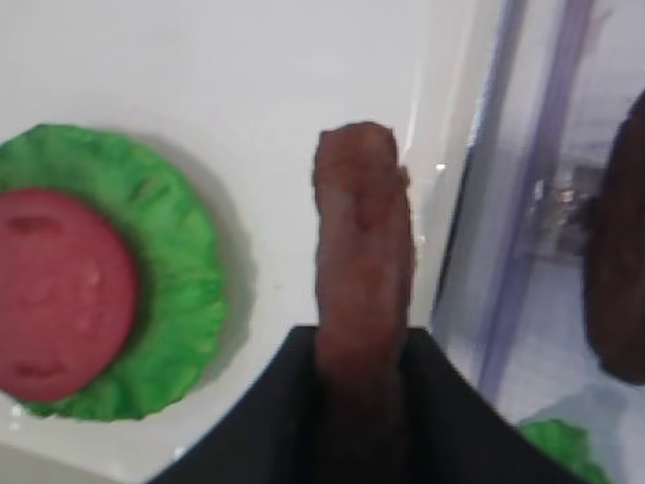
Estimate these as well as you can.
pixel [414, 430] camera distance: 9.2 cm
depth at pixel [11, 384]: 26.4 cm
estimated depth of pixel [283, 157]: 26.3 cm
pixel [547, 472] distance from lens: 7.2 cm
